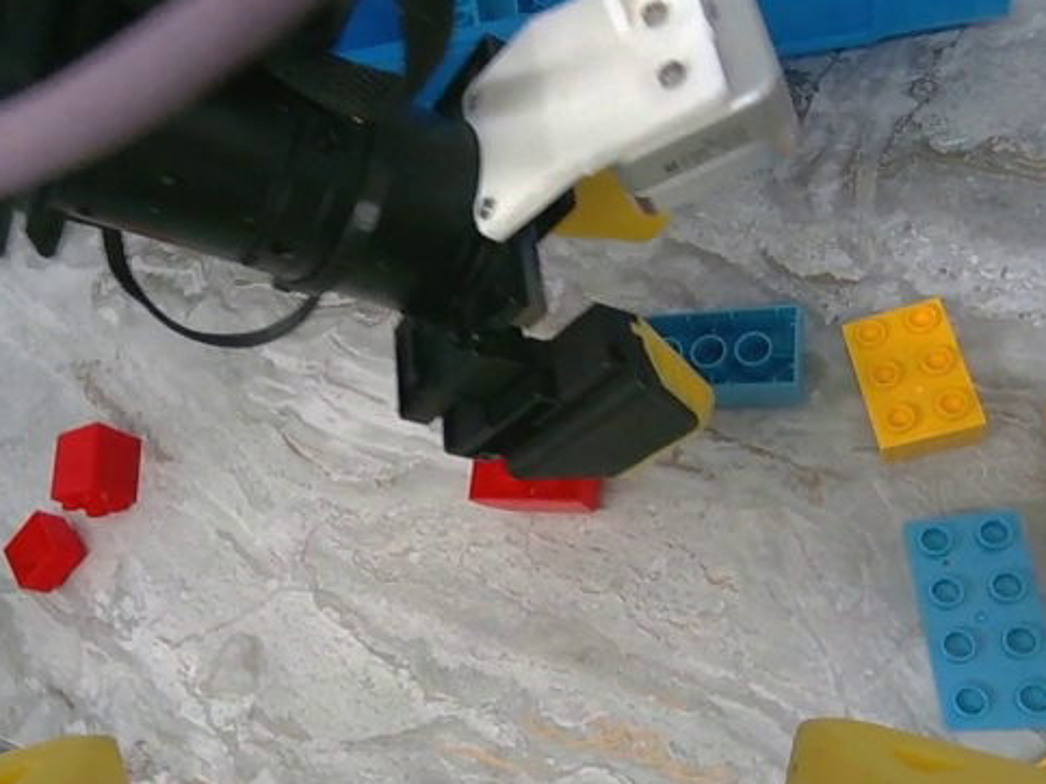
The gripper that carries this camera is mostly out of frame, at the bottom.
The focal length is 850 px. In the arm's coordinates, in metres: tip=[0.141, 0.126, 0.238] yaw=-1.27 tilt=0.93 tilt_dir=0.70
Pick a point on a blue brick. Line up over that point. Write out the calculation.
Blue brick: pixel (737, 349)
Where the gripper would land: (777, 777)
Gap right in the picture ≈ 0.012 m, ignoring height (the point only appears left of the landing spot because of the viewpoint)
Gap up in the picture ≈ 0.145 m
Picture right, in the arm's axes = (cos(yaw), sin(yaw)) = (cos(-1.27), sin(-1.27)) = (0.296, -0.955)
Picture up, in the arm's axes = (-sin(yaw), cos(yaw)) = (0.955, 0.296)
Move = gap right × picture right + gap up × picture up = 0.012 × (0.296, -0.955) + 0.145 × (0.955, 0.296) = (0.142, 0.031) m
Goal = tip + move = (0.141, 0.126) + (0.142, 0.031) = (0.283, 0.157) m
Distance to move = √(0.142² + 0.031²) = 0.145 m
Lined up before moving (within 0.02 m)? 0.145 ≥ 0.02, so no
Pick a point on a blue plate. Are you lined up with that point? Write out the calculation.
Blue plate: pixel (986, 620)
Where the gripper would land: (777, 777)
Gap right in the picture ≈ 0.068 m
Gap up in the picture ≈ 0.042 m
Picture right, in the arm's axes = (cos(yaw), sin(yaw)) = (cos(-1.27), sin(-1.27)) = (0.296, -0.955)
Picture up, in the arm's axes = (-sin(yaw), cos(yaw)) = (0.955, 0.296)
Move = gap right × picture right + gap up × picture up = 0.068 × (0.296, -0.955) + 0.042 × (0.955, 0.296) = (0.060, -0.053) m
Goal = tip + move = (0.141, 0.126) + (0.060, -0.053) = (0.201, 0.073) m
Distance to move = √(0.060² + (-0.053)²) = 0.080 m
Lined up (within 0.02 m)? 0.080 ≥ 0.02, so no
